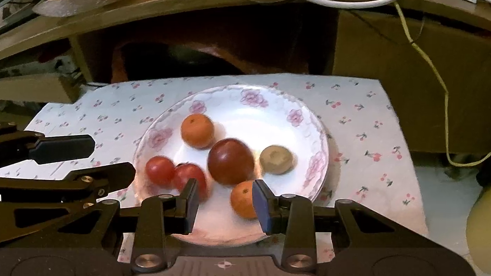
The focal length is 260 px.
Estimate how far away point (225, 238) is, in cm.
18.9
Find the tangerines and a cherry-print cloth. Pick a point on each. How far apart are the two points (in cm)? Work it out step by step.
Tangerines: at (197, 130), depth ≈ 25.6 cm
Cherry-print cloth: at (357, 121), depth ≈ 26.8 cm
Offset in the image plane ≈ 17.7 cm
Depth offset = 26.8 − 25.6 = 1.2 cm
Total distance = √(offset in the image plane² + depth offset²) = √(17.7² + 1.2²) = 17.7 cm
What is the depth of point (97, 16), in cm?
30.2
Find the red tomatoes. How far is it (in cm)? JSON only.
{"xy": [160, 170], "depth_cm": 22.5}
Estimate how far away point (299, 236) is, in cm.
6.8
